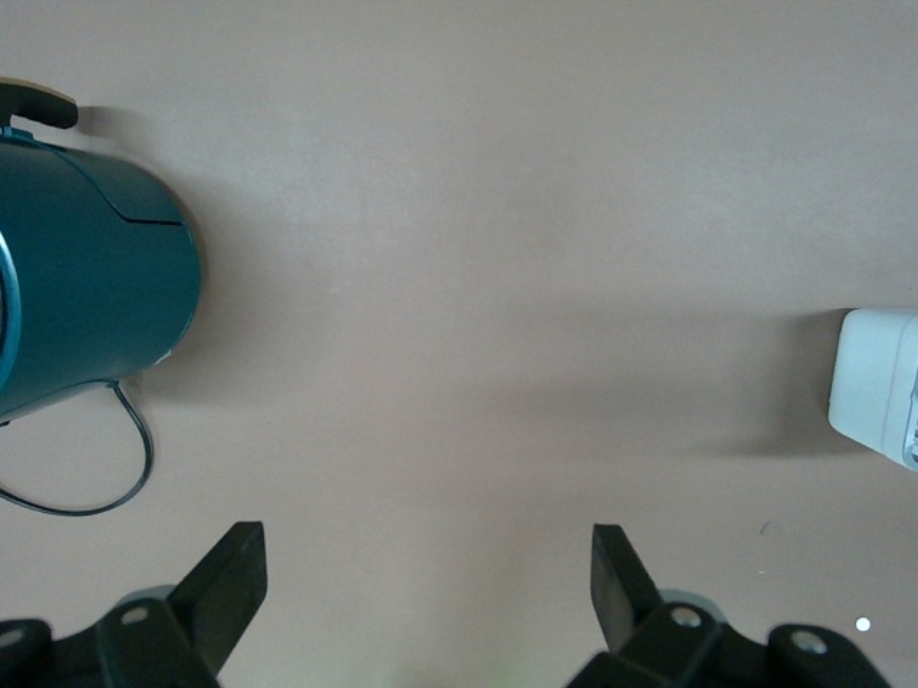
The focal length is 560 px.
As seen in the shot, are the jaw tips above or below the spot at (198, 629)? In the shot, the jaw tips are above the spot at (198, 629).
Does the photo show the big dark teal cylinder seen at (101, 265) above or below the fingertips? In the photo, the big dark teal cylinder seen at (101, 265) is above the fingertips.
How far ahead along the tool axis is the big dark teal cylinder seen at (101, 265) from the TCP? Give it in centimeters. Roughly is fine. Close to 26 cm.
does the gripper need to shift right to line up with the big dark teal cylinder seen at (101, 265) no
